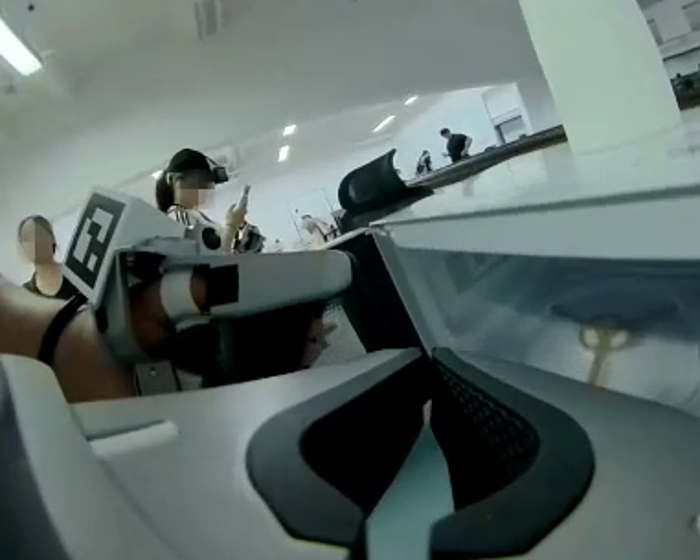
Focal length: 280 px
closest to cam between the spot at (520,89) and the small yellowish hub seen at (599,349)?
the small yellowish hub seen at (599,349)
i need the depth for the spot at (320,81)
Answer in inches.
109.5 in
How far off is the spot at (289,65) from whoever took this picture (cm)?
258.5 cm
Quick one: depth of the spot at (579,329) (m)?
0.250 m
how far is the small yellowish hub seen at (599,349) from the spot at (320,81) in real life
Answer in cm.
353.4 cm
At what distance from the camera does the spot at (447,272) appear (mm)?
328 mm
